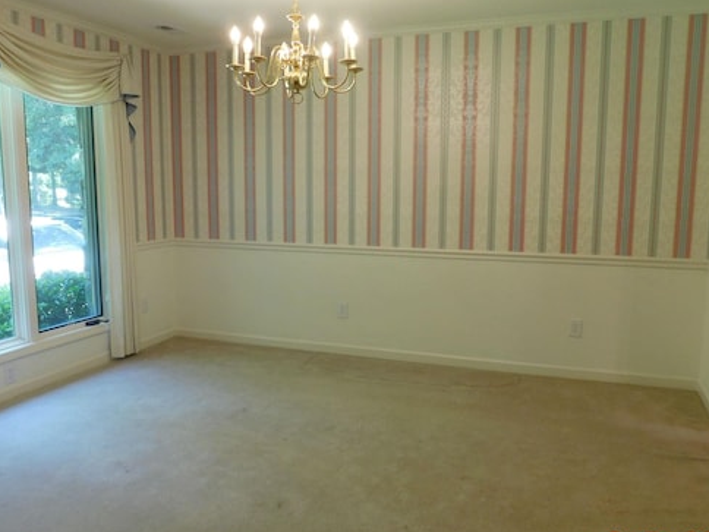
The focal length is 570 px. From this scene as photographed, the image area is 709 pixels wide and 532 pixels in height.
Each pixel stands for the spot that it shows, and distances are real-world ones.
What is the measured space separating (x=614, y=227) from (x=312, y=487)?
2773 millimetres

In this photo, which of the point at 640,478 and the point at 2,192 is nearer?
the point at 640,478

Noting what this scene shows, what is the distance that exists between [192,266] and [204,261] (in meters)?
0.13

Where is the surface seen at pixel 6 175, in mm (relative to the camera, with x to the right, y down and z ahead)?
(-2311, -603, 3776)

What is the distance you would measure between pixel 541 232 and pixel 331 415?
2.02 m

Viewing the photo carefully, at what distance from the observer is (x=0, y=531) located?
233 centimetres

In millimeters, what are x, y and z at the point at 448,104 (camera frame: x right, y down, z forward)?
(706, -1205, 4291)

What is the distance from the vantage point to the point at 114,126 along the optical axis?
4.36 meters

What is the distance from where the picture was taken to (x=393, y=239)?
457cm

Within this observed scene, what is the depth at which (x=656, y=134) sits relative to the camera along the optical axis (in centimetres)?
390

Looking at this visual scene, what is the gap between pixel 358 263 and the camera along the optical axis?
470 centimetres

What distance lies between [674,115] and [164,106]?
157 inches

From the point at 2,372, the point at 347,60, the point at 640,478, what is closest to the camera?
the point at 347,60

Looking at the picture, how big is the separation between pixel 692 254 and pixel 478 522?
261cm

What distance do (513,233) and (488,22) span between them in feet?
4.99

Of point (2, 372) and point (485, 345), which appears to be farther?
point (485, 345)

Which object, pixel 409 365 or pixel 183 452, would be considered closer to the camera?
pixel 183 452

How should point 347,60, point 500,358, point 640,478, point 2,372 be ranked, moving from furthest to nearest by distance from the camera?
1. point 500,358
2. point 2,372
3. point 640,478
4. point 347,60

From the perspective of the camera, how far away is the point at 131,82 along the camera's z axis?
446 centimetres

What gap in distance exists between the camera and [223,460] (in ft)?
9.65

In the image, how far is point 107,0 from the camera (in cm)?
364

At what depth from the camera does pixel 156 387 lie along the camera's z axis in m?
4.00

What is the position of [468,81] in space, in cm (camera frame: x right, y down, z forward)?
(84, -136, 423)
